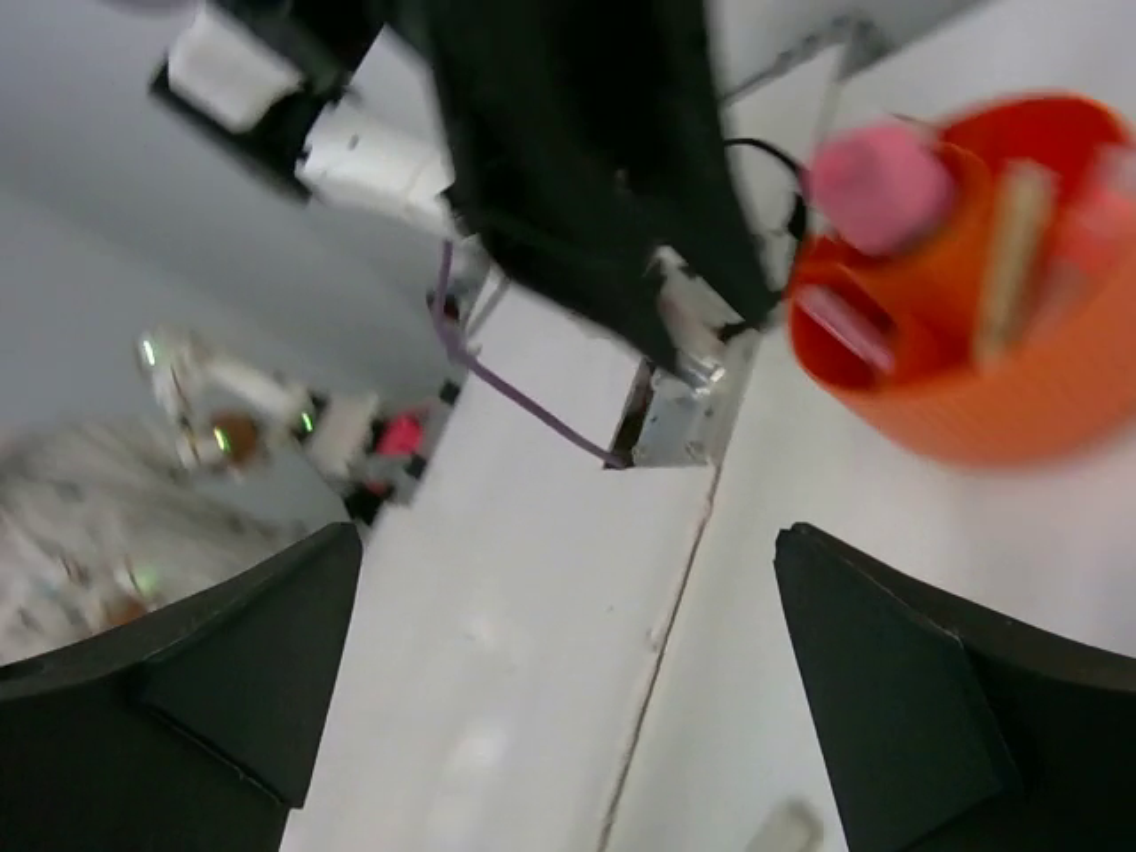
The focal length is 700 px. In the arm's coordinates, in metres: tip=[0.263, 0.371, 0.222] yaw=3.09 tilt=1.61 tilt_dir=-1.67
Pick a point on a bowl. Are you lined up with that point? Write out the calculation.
Bowl: pixel (994, 400)
Going straight down, the gripper lands at: (1022, 779)
Gap right in the picture: about 0.068 m (as if seen from straight overhead; perspective puts the point's pixel left of the landing spot)
Gap up in the picture: about 0.100 m
Picture right, in the arm's axes = (cos(yaw), sin(yaw)) = (cos(3.09), sin(3.09)) = (-0.999, 0.052)
Picture up, in the arm's axes = (-sin(yaw), cos(yaw)) = (-0.052, -0.999)
Move = gap right * picture right + gap up * picture up = 0.068 * (-0.999, 0.052) + 0.100 * (-0.052, -0.999) = (-0.073, -0.096) m
Goal = tip + move = (0.263, 0.371) + (-0.073, -0.096) = (0.190, 0.275) m
Length of the move = sqrt((-0.073)^2 + (-0.096)^2) = 0.121 m
Lined up (within 0.02 m)? 0.121 >= 0.02, so no
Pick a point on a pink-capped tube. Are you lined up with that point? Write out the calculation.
Pink-capped tube: pixel (883, 183)
Going straight down, the gripper lands at: (1022, 779)
Gap right in the picture: about 0.082 m (as if seen from straight overhead; perspective puts the point's pixel left of the landing spot)
Gap up in the picture: about 0.155 m
Picture right, in the arm's axes = (cos(yaw), sin(yaw)) = (cos(3.09), sin(3.09)) = (-0.999, 0.052)
Picture up, in the arm's axes = (-sin(yaw), cos(yaw)) = (-0.052, -0.999)
Move = gap right * picture right + gap up * picture up = 0.082 * (-0.999, 0.052) + 0.155 * (-0.052, -0.999) = (-0.090, -0.151) m
Goal = tip + move = (0.263, 0.371) + (-0.090, -0.151) = (0.173, 0.220) m
Length of the move = sqrt((-0.090)^2 + (-0.151)^2) = 0.176 m
Lined up (within 0.02 m)? 0.176 >= 0.02, so no
